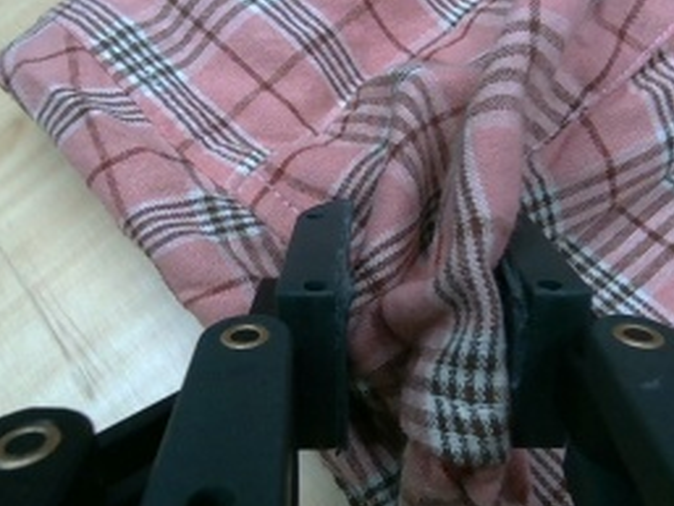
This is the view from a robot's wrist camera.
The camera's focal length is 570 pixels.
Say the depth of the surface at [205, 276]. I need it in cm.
In camera coordinates, the surface at [205, 276] has a depth of 10.5 cm.
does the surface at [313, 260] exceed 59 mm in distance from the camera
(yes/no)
yes
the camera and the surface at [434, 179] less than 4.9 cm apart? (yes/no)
no
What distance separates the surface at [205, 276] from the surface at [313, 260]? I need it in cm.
As the crow flies, the surface at [205, 276] to the surface at [313, 260] is 2.8 cm.
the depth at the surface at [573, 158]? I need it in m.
The camera is separated from the surface at [573, 158] by 0.111 m.
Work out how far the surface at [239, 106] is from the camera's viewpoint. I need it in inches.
The estimated depth of the surface at [239, 106] from the camera is 5.4 in.
